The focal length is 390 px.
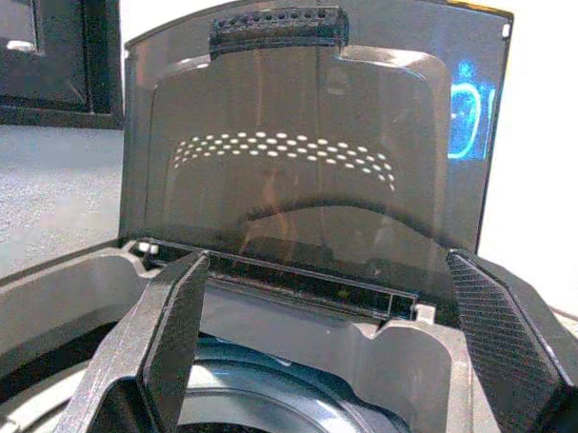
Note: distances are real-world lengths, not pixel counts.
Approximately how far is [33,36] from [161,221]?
34.0 cm

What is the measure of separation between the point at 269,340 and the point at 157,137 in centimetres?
27.7

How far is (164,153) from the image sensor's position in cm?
47.0

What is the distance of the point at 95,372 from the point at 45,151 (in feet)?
1.94

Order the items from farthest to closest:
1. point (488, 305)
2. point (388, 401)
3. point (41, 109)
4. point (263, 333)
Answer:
point (41, 109)
point (263, 333)
point (388, 401)
point (488, 305)

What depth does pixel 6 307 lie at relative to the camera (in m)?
0.38

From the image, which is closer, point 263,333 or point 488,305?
point 488,305

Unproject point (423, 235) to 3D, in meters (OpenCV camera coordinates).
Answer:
(0.123, 0.017, 0.351)

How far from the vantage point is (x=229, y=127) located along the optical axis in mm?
431

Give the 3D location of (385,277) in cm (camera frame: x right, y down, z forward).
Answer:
(9.3, 5.9, 37.3)

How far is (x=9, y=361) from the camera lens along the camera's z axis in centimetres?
37.7

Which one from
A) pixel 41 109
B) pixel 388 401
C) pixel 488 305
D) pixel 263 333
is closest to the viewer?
pixel 488 305

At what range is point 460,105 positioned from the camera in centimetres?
32.6

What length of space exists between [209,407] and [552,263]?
45.4 centimetres

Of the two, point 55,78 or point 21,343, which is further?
point 55,78

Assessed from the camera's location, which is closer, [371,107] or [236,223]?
[371,107]

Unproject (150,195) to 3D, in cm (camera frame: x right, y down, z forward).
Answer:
(-17.5, -2.7, 48.3)

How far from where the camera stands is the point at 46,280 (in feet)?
1.34

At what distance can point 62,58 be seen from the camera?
1.883 feet

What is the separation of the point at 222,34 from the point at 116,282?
1.023ft

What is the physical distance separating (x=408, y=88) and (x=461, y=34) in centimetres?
6.0

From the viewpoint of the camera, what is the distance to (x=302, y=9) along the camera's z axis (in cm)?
36.9

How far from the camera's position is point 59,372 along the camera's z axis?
1.383 feet
